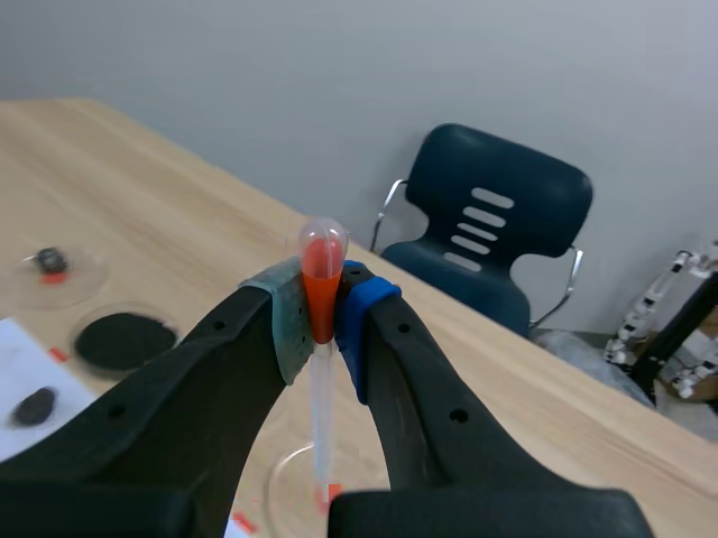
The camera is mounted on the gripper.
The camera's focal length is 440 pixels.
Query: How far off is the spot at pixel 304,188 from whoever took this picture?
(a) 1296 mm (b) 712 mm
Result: (a)
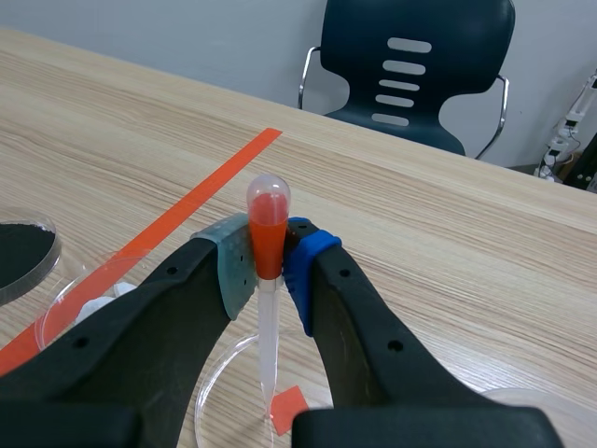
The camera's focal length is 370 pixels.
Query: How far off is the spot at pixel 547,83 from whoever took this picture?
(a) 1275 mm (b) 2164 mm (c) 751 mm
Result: (a)
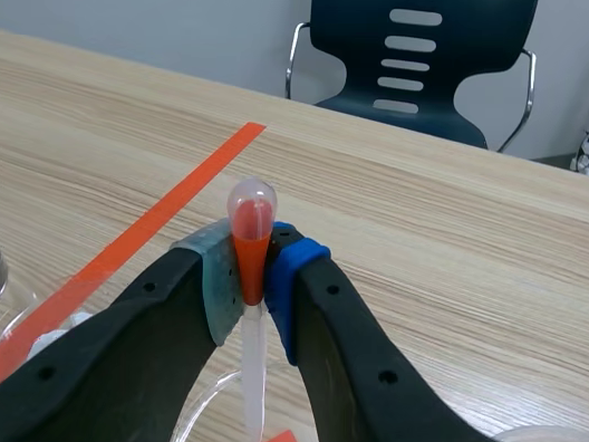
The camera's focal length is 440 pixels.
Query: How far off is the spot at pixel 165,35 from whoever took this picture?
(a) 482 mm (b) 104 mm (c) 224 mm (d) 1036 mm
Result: (d)
